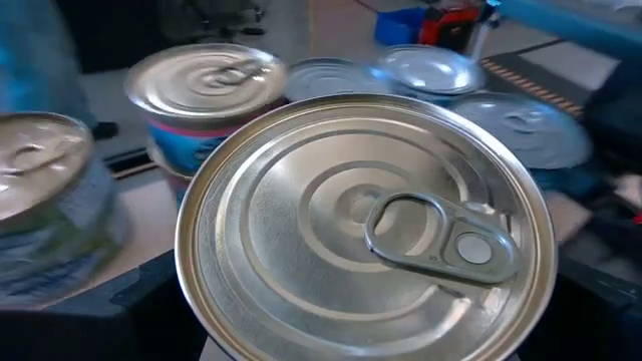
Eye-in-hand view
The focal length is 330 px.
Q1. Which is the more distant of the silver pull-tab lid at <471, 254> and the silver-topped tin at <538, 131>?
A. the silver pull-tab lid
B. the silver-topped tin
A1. B

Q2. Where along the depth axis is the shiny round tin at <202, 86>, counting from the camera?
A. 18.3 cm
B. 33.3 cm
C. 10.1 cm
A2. A

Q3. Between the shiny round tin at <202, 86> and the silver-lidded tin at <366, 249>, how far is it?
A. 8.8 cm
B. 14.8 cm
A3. B

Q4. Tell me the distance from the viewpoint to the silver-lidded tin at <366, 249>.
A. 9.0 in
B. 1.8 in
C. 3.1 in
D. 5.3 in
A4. C

